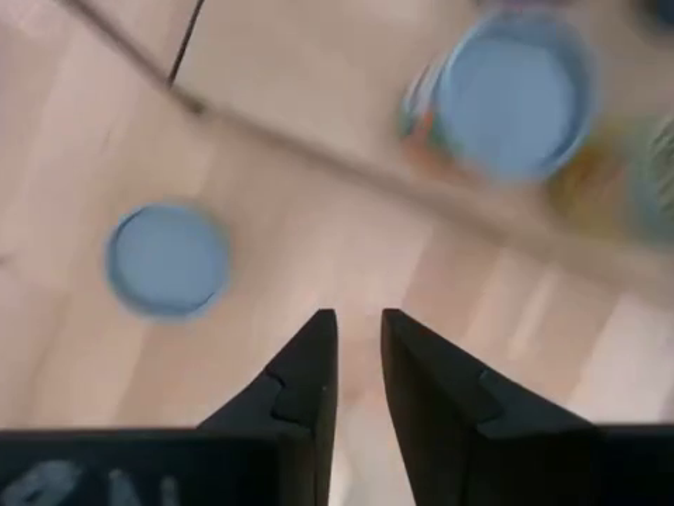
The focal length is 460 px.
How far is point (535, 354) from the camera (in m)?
0.309
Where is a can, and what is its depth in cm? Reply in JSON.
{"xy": [499, 103], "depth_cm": 18.2}
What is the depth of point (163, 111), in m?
0.257
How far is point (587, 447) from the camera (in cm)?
3.7
